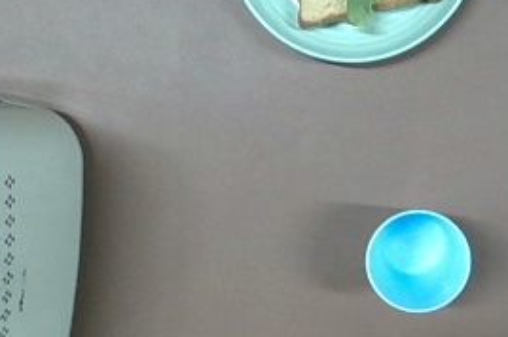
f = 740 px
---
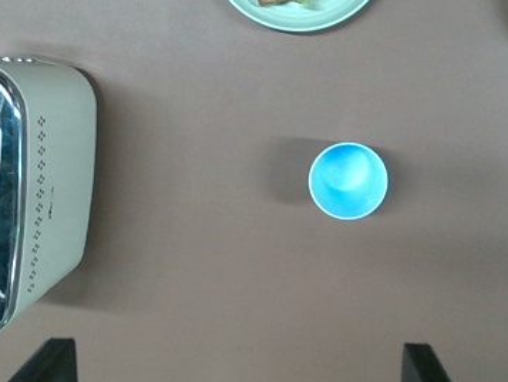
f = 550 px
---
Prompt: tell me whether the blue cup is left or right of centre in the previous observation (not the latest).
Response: right

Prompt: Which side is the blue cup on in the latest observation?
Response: right

